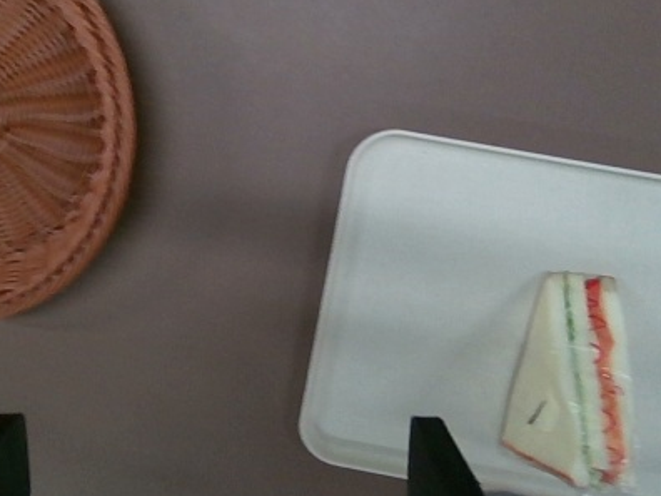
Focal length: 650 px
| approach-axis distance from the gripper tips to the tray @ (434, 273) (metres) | 0.31 |
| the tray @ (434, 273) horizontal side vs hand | right |
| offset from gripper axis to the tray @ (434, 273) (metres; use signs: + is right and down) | (0.14, 0.04) |
